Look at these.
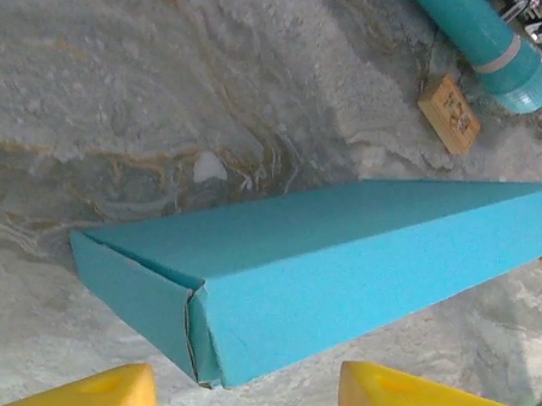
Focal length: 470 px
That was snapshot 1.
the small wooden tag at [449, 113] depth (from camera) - 14 inches
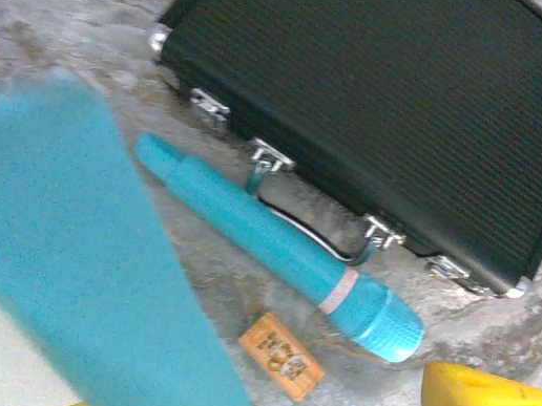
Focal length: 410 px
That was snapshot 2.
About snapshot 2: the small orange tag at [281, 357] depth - 11 inches
